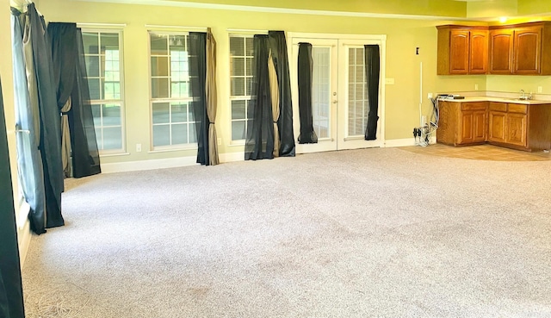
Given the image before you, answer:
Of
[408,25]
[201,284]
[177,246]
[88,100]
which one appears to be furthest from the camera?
[408,25]

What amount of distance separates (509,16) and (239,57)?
5.05 metres

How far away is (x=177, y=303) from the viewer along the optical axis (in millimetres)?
3080

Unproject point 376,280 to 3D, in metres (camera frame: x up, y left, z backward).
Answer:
(-0.84, -0.70, -3.40)

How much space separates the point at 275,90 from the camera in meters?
8.10

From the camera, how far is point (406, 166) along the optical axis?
7.48m

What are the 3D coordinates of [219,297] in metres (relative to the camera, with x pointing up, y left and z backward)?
(-0.89, 0.36, -3.16)

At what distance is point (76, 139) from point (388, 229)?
454 centimetres

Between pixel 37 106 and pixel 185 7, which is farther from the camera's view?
pixel 185 7

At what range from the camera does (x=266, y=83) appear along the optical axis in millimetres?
8008

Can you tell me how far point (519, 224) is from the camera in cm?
462

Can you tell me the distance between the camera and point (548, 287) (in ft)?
10.7

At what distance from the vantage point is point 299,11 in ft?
26.5

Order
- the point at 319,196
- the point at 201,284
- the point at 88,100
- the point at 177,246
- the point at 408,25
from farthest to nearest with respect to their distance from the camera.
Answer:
the point at 408,25
the point at 88,100
the point at 319,196
the point at 177,246
the point at 201,284

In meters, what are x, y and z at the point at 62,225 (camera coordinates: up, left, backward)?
(-0.63, 2.02, -4.68)

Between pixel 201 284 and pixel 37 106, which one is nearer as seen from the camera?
pixel 201 284

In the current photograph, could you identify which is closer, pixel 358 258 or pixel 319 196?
pixel 358 258

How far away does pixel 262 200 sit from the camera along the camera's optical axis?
221 inches

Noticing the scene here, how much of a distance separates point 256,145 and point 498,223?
429 cm

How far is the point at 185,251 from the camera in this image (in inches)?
157

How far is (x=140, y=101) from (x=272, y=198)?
289cm

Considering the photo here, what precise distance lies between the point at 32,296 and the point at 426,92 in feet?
26.5

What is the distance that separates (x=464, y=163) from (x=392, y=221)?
3.50 metres
